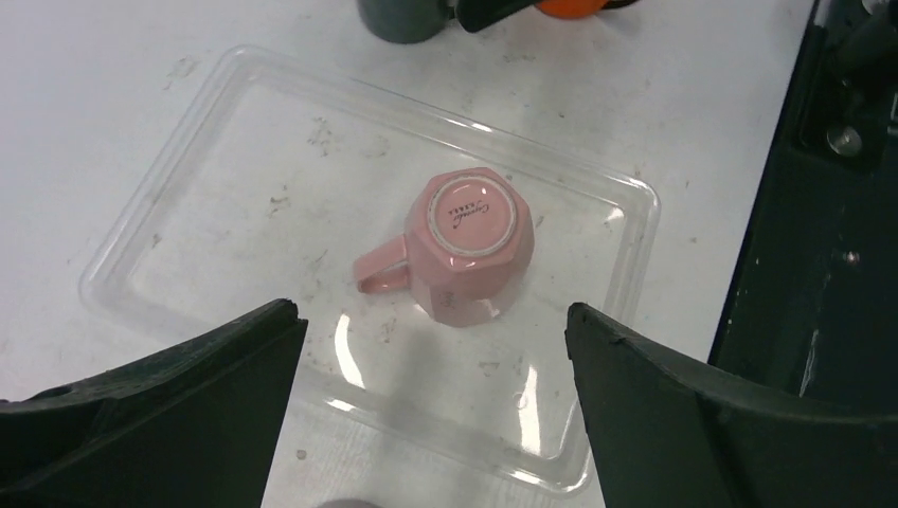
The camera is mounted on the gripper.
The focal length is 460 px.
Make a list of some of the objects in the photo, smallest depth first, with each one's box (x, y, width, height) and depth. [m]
- pink mug: [354, 167, 180, 160], 0.239 m
- clear plastic tray: [82, 48, 577, 446], 0.373 m

